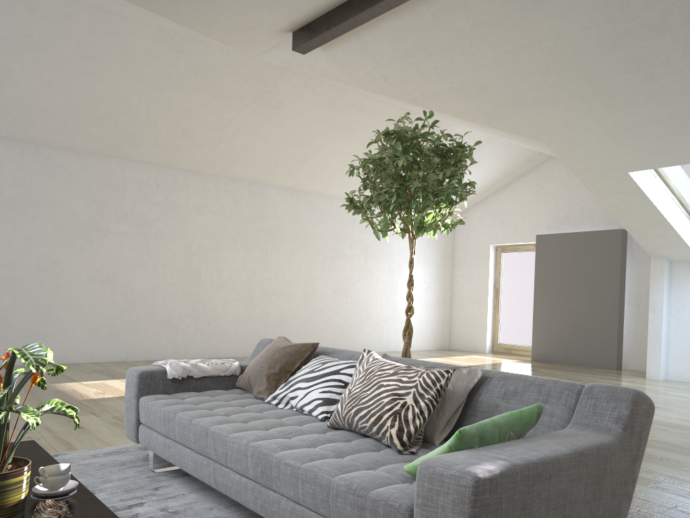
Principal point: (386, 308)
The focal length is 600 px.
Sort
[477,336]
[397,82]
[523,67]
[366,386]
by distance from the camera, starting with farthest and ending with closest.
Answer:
[477,336]
[397,82]
[523,67]
[366,386]

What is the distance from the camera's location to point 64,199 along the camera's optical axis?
25.3 ft

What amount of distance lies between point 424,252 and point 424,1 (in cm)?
703

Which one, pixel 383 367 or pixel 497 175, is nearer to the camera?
pixel 383 367

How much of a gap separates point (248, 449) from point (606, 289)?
8.49 meters

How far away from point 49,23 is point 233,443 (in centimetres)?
548

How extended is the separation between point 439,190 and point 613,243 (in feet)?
23.8

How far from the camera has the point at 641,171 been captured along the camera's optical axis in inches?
270

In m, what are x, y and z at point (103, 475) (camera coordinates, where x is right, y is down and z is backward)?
(-1.46, 0.86, -3.09)

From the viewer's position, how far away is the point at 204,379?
11.3 feet

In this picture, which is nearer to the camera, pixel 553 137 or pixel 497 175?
pixel 553 137

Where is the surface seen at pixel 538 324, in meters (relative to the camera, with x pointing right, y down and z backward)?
(2.70, 0.27, -10.60)

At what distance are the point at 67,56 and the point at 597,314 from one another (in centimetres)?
810

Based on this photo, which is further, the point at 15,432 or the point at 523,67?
the point at 523,67

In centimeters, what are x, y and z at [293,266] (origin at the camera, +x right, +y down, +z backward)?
(-156, -70, -1002)

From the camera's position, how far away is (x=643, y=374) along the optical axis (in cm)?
896

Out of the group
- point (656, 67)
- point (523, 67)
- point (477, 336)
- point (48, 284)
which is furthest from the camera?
point (477, 336)

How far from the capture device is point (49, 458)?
2221 millimetres

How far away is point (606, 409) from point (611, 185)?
18.4 ft

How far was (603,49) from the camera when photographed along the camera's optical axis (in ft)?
16.6

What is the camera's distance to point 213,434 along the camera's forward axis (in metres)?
2.48

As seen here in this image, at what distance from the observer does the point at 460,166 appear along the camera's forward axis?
3322mm

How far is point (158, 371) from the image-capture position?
3261mm
